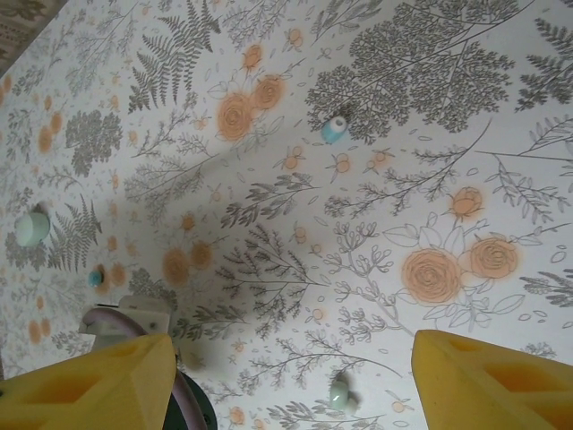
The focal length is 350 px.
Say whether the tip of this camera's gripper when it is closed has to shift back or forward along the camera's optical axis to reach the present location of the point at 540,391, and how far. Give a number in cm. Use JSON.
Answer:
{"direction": "back", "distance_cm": 3.3}

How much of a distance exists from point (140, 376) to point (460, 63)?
25.4 centimetres

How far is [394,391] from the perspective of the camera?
26.0cm

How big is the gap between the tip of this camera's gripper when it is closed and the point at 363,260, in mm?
185

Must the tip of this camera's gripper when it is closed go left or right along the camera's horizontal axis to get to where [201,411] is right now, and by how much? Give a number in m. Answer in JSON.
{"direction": "left", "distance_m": 0.053}

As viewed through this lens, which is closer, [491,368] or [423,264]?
[491,368]

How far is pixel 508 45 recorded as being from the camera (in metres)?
0.22

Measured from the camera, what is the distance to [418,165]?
247 millimetres

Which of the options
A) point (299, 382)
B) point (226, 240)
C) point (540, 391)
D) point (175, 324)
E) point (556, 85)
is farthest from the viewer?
point (175, 324)

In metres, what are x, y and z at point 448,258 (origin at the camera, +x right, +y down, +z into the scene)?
(0.110, 0.030, 0.238)

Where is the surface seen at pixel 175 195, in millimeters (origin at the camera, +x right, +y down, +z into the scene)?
(-122, -20, 375)

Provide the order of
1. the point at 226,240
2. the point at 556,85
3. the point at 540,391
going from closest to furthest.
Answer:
1. the point at 540,391
2. the point at 556,85
3. the point at 226,240

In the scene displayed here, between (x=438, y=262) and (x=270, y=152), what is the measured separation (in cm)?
16.4

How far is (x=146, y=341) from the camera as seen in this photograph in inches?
3.30

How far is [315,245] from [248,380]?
15.2cm

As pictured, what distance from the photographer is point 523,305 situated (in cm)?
21.7

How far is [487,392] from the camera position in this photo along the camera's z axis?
61mm

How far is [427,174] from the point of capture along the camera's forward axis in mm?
244

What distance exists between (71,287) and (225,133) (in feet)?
1.13

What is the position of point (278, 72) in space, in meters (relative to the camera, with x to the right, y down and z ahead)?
(-0.009, -0.124, 0.304)

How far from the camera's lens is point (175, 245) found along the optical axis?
0.38 metres

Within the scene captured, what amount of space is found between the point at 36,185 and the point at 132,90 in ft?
0.87

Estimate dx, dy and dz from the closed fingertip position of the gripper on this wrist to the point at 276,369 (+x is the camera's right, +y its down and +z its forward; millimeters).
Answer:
(-13, 104, 222)

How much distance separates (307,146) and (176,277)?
20.5cm

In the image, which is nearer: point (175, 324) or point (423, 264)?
point (423, 264)

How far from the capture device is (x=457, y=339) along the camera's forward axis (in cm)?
8.3

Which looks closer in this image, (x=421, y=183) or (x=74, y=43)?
(x=421, y=183)
